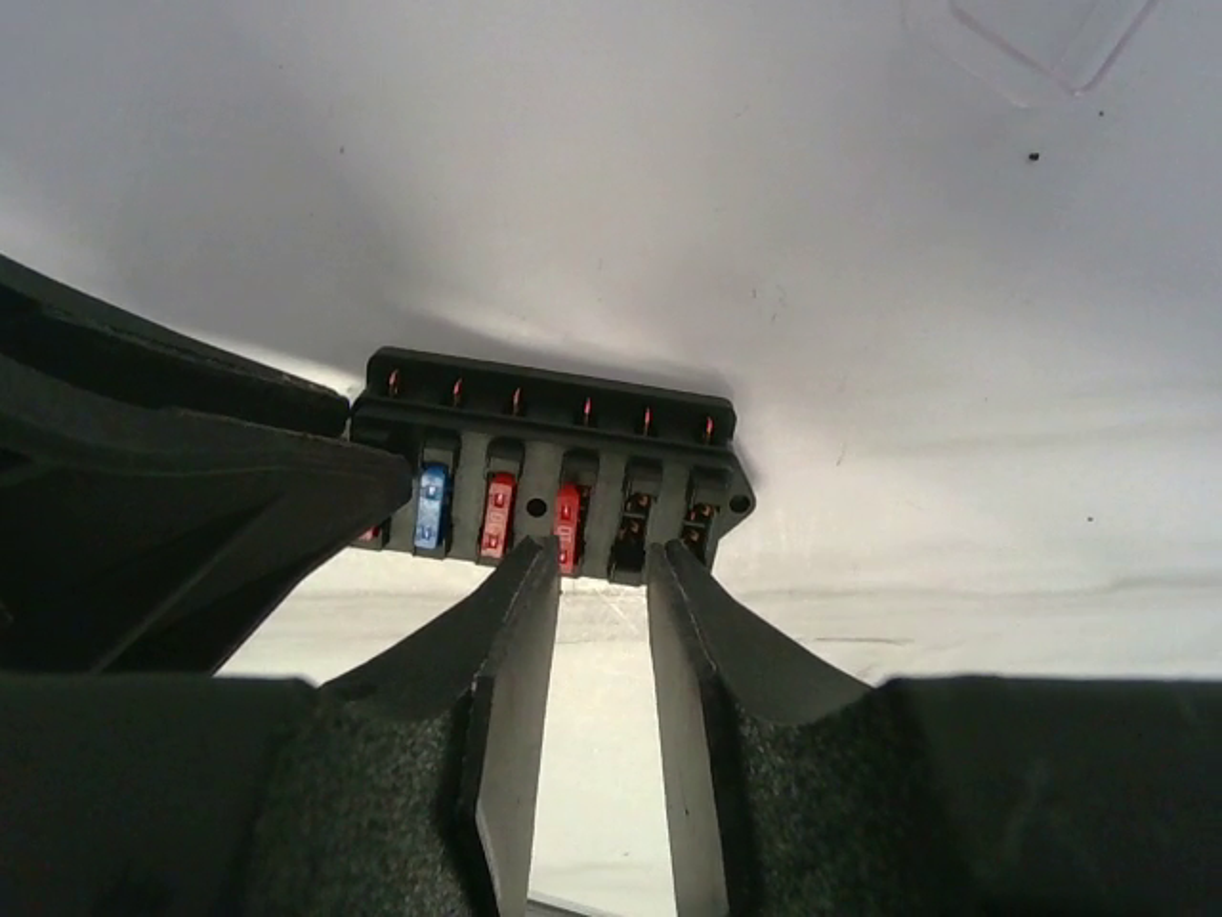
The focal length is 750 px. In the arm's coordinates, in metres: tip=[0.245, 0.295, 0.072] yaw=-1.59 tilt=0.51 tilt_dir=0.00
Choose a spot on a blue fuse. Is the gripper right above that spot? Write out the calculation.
Blue fuse: at (434, 478)
Where the gripper would land: (594, 491)
Offset right in the image ≈ -0.037 m
Offset up in the image ≈ 0.005 m
Image right, in the arm's axes = (cos(yaw), sin(yaw)) = (cos(-1.59), sin(-1.59)) = (-0.019, -1.000)
Image up, in the arm's axes = (-sin(yaw), cos(yaw)) = (1.000, -0.019)
Move = offset right × image right + offset up × image up = -0.037 × (-0.019, -1.000) + 0.005 × (1.000, -0.019) = (0.006, 0.037) m
Target = tip + move = (0.245, 0.295) + (0.006, 0.037) = (0.251, 0.332) m
Distance to move = √(0.006² + 0.037²) = 0.037 m
Lined up (within 0.02 m)? 0.037 ≥ 0.02, so no
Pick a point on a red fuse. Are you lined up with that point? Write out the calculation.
Red fuse: at (499, 507)
Where the gripper would land: (594, 491)
Offset right in the image ≈ -0.022 m
Offset up in the image ≈ -0.002 m
Image right, in the arm's axes = (cos(yaw), sin(yaw)) = (cos(-1.59), sin(-1.59)) = (-0.019, -1.000)
Image up, in the arm's axes = (-sin(yaw), cos(yaw)) = (1.000, -0.019)
Move = offset right × image right + offset up × image up = -0.022 × (-0.019, -1.000) + (-0.002) × (1.000, -0.019) = (-0.002, 0.022) m
Target = tip + move = (0.245, 0.295) + (-0.002, 0.022) = (0.243, 0.317) m
Distance to move = √((-0.002)² + 0.022²) = 0.022 m
Lined up (within 0.02 m)? 0.022 ≥ 0.02, so no
